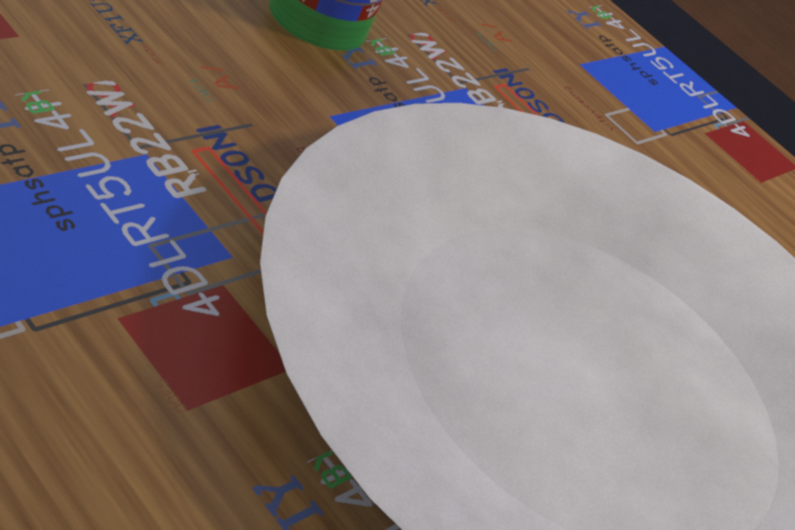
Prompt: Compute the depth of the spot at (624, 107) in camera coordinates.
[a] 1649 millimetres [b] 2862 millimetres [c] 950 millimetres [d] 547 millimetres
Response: d

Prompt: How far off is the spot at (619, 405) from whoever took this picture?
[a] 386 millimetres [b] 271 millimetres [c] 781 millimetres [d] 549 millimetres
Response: a

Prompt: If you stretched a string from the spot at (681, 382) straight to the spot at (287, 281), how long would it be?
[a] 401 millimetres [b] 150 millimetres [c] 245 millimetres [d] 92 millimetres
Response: b

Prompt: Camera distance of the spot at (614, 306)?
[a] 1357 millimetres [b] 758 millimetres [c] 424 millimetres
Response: c

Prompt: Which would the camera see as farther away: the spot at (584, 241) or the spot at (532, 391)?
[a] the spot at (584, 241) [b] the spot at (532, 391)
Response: a

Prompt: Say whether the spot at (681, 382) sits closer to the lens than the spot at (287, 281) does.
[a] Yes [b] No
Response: b

